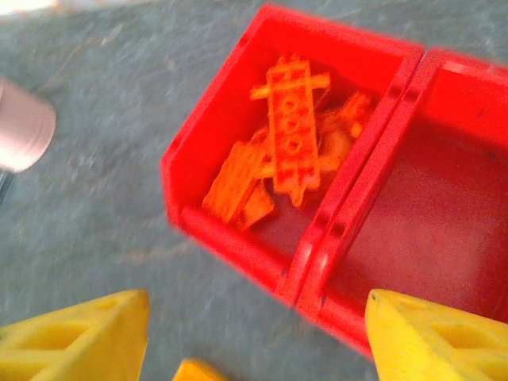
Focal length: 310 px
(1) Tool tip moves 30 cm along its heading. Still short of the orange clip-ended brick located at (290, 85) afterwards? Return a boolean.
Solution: False
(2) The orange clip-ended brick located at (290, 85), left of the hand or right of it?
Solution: Right.
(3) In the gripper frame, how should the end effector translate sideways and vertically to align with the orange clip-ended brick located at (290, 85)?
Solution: 2.4 cm to the right, 4.0 cm up.
